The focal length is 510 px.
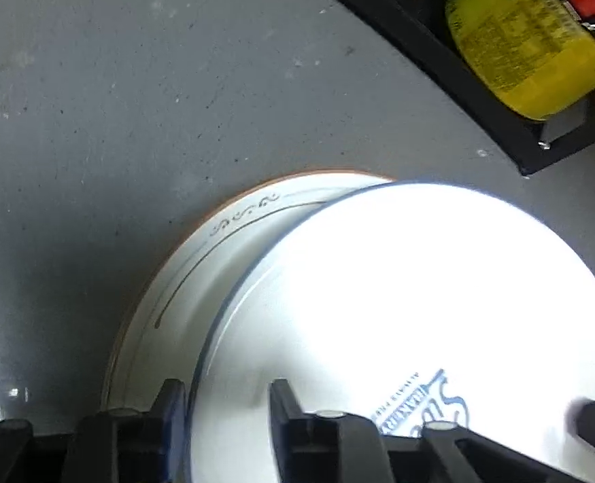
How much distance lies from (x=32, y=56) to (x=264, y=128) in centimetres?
11.2

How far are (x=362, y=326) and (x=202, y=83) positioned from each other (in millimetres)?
130

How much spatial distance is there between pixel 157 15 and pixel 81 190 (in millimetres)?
98

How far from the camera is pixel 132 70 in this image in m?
0.211

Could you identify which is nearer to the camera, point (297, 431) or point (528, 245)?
point (297, 431)

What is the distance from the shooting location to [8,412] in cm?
15.8

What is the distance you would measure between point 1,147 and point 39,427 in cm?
11.3

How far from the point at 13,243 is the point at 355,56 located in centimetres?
19.8

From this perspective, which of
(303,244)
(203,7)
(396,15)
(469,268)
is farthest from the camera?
(396,15)

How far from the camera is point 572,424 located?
198mm

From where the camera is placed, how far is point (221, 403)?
0.151 metres

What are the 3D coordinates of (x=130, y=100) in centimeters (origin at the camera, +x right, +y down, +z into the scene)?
(-7.1, -6.2, 20.7)

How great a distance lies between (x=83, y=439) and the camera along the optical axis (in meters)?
0.083

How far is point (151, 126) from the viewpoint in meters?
0.209

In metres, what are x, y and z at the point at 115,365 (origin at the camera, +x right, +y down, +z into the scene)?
(-0.057, 0.039, 0.149)

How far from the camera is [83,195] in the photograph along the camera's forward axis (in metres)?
0.189

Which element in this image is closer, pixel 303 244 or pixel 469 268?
pixel 303 244

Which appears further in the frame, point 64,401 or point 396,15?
point 396,15

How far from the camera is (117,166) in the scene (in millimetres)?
198

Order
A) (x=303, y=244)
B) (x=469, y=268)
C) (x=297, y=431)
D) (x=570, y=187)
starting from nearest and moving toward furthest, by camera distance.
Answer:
1. (x=297, y=431)
2. (x=303, y=244)
3. (x=469, y=268)
4. (x=570, y=187)

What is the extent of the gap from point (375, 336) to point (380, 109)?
0.133m

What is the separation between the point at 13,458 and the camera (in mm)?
72

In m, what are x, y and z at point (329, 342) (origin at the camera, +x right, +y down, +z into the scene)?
(0.011, 0.035, 0.175)
